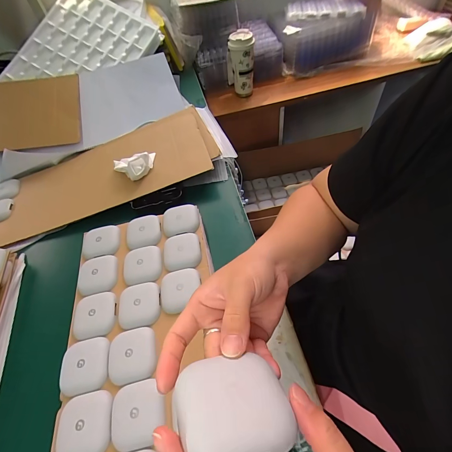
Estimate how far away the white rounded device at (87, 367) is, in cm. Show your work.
Edge pixels: (85, 340), (84, 393)
Actual span ≈ 7.1 cm
Span in pixels = √((85 - 84)² + (393 - 340)²) = 53 px
Focal length ≈ 260 px
Depth = focal length · actual span / span in pixels = 260 · 7.1 / 53 = 34.8 cm
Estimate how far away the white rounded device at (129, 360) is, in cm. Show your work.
Edge pixels: (132, 329), (132, 382)
Actual span ≈ 7.2 cm
Span in pixels = 382 - 329 = 53 px
Depth = focal length · actual span / span in pixels = 260 · 7.2 / 53 = 35.3 cm
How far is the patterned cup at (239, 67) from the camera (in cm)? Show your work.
Edge pixels: (240, 28), (240, 97)
Actual span ≈ 23.5 cm
Span in pixels = 97 - 28 = 69 px
Depth = focal length · actual span / span in pixels = 260 · 23.5 / 69 = 88.6 cm
